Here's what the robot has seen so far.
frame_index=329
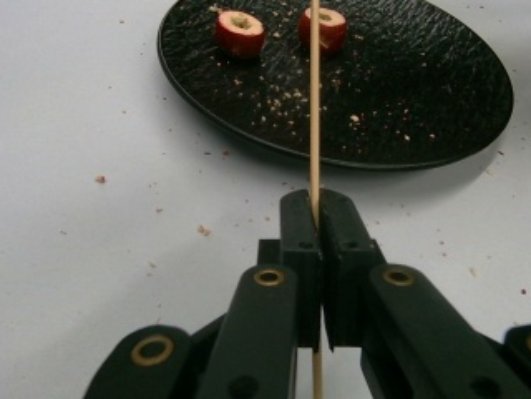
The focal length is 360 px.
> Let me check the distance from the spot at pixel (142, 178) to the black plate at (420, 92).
Approximately 16.7 centimeters
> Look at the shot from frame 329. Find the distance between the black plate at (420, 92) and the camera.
Approximately 21.4 centimeters
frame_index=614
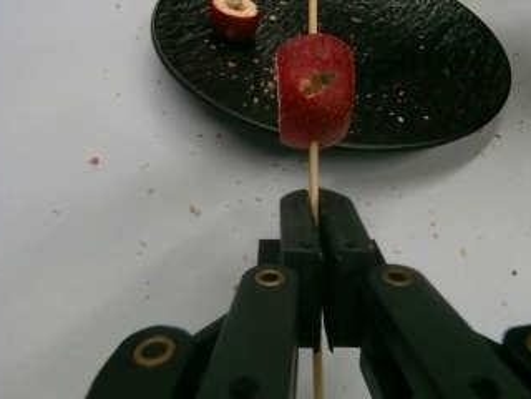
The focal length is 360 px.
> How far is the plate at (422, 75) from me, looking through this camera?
Approximately 21.0 centimeters
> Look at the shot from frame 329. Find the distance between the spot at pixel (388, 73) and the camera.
Approximately 22.5 centimeters
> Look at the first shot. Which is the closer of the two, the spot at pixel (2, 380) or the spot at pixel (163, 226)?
The spot at pixel (2, 380)
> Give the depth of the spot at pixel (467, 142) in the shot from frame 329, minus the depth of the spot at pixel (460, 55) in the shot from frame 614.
-4.6 centimeters
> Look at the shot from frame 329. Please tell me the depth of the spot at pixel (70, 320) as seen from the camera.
Approximately 12.7 centimeters
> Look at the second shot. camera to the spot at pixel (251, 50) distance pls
Approximately 21.2 centimeters
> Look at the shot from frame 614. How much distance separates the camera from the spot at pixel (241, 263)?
Approximately 14.1 centimeters
